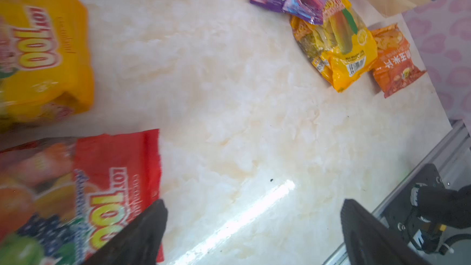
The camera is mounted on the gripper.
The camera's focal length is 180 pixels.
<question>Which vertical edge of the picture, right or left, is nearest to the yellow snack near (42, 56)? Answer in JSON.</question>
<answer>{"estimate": "left"}</answer>
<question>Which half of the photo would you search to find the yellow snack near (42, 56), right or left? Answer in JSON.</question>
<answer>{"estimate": "left"}</answer>
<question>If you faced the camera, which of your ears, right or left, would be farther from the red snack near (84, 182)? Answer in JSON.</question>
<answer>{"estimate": "left"}</answer>
